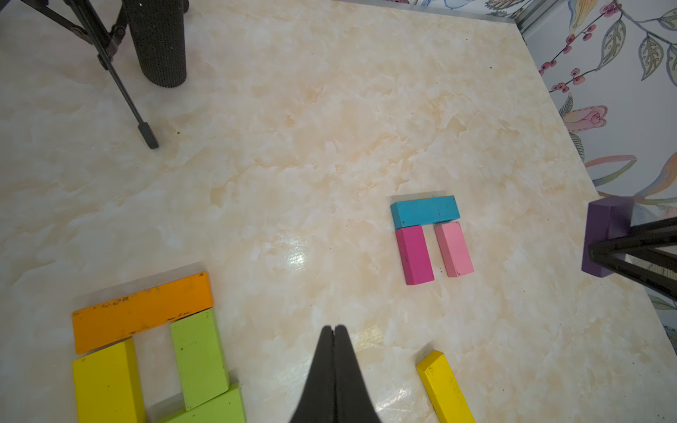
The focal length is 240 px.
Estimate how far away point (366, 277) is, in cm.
25.8
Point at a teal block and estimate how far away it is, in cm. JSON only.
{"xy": [428, 210], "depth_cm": 29.1}
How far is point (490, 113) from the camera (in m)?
0.404
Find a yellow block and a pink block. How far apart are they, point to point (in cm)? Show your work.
Yellow block: pixel (445, 394), depth ~ 23.5 cm
Pink block: pixel (417, 266), depth ~ 26.5 cm
Offset in the image plane ~ 11.4 cm
Depth offset = 26.5 - 23.5 = 3.0 cm
Distance = sqrt(offset in the image plane**2 + depth offset**2) = sqrt(11.4**2 + 3.0**2) = 11.8 cm
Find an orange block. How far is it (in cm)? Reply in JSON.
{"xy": [111, 320], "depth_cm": 17.4}
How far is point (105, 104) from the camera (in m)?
0.222
